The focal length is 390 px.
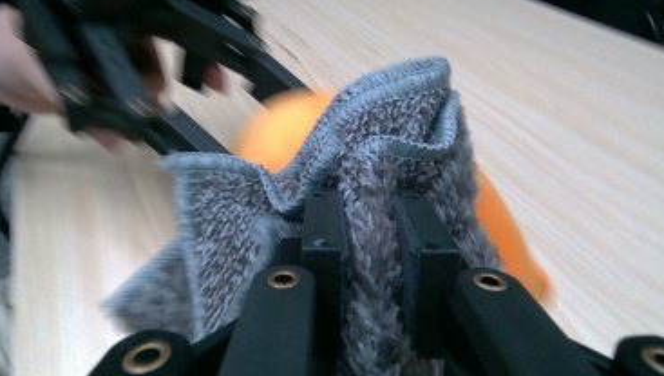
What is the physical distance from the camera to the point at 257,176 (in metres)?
0.09

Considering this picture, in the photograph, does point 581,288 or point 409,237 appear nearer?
point 409,237

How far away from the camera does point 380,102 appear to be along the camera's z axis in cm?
9.2

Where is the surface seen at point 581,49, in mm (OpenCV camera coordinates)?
(266, -148, 422)

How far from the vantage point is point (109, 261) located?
232 mm

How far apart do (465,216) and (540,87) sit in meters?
0.33

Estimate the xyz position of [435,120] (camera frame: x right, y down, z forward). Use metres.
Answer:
(0.025, -0.017, 0.097)

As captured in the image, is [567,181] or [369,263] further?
[567,181]

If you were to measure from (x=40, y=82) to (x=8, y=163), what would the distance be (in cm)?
14.6

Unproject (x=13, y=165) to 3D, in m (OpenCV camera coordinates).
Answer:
(-0.245, -0.017, 0.295)

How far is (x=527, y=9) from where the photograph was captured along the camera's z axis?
1.645ft

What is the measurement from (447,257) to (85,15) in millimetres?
176

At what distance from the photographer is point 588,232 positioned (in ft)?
0.81

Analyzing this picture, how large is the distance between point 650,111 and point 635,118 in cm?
2.2

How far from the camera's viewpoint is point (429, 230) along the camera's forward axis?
0.248 ft

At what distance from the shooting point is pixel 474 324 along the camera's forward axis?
0.195 feet

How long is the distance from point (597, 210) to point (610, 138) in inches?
3.51

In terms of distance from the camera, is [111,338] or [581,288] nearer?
[111,338]

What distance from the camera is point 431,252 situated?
0.07m

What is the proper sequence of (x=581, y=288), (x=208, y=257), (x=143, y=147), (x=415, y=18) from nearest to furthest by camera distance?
(x=208, y=257) → (x=581, y=288) → (x=143, y=147) → (x=415, y=18)

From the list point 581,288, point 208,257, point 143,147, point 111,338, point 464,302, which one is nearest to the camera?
point 464,302

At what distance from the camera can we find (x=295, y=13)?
0.50 metres

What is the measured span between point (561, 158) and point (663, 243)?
84 mm
